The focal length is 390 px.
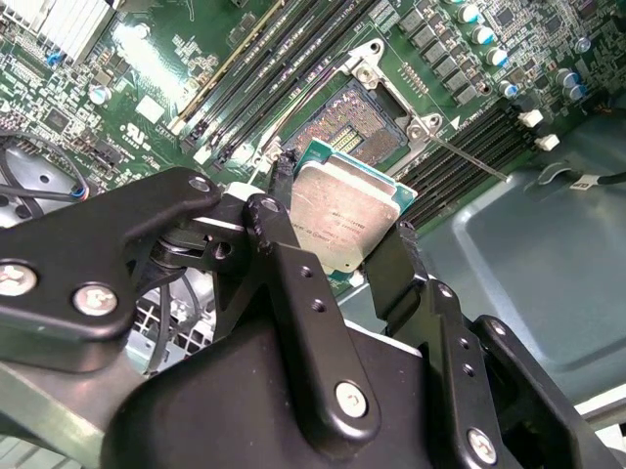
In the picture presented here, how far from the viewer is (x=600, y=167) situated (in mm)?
207

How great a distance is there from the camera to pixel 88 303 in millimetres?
61

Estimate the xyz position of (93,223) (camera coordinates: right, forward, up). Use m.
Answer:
(-0.044, 0.077, 0.002)

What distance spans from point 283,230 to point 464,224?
18.9cm

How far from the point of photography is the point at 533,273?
197 mm

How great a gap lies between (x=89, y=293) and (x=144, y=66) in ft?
0.624

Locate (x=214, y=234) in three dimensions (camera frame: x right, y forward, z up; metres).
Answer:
(-0.027, 0.110, 0.000)

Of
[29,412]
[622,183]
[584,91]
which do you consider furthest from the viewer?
[584,91]

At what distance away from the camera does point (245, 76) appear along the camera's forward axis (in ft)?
0.702

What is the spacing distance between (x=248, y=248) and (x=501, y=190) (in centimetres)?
20.2

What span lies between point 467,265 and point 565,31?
0.137 meters

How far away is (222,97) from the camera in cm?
22.0

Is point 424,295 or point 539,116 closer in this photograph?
point 424,295

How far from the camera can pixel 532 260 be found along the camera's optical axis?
203 mm

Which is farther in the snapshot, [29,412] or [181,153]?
[181,153]

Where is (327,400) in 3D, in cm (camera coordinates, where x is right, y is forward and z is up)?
(0.2, 6.1, -2.7)

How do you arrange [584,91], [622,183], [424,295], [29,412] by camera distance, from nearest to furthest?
[29,412], [424,295], [622,183], [584,91]

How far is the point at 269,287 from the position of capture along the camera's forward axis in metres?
0.088

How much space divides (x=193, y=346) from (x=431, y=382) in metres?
0.276

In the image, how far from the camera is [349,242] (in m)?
0.153

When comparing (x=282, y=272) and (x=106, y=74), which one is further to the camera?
(x=106, y=74)

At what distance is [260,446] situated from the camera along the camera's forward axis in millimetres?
57

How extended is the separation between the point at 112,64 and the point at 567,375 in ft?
0.882
